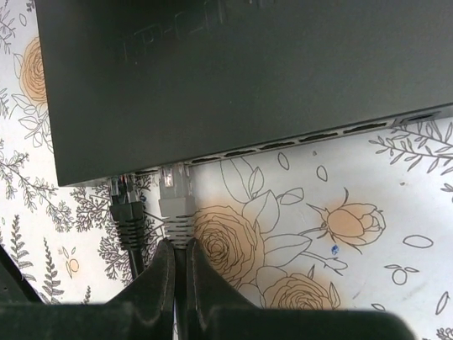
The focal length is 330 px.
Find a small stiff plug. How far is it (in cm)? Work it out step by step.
Position in the image: (177, 201)
Edge pixels: (160, 210), (194, 203)
Span in pixels = √((194 - 160)² + (210 - 203)²) = 35 px
Real span ≈ 1.5 cm
Depth = focal length × real span / span in pixels = 330 × 1.5 / 35 = 14.1 cm
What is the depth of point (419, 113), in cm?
9.1
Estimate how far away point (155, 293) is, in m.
0.09
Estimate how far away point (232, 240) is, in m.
0.14
